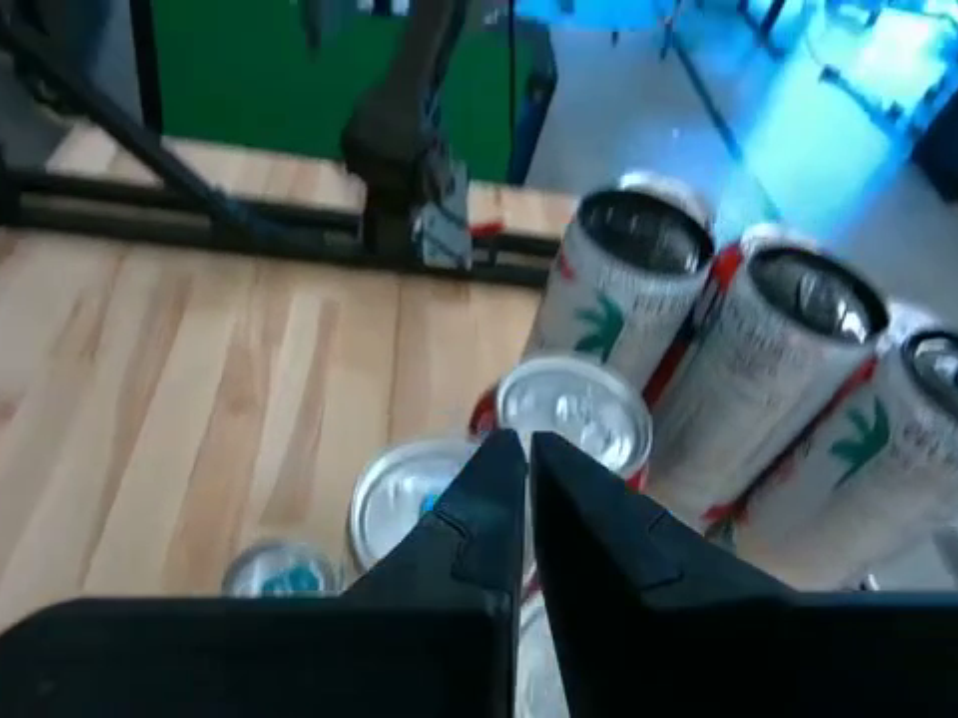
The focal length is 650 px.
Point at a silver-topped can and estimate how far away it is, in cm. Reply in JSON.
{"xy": [945, 425], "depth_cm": 20.9}
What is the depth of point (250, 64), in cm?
144.2
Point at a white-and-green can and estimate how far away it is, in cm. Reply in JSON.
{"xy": [629, 268], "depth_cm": 23.5}
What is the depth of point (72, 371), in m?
0.505
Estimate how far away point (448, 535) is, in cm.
7.0
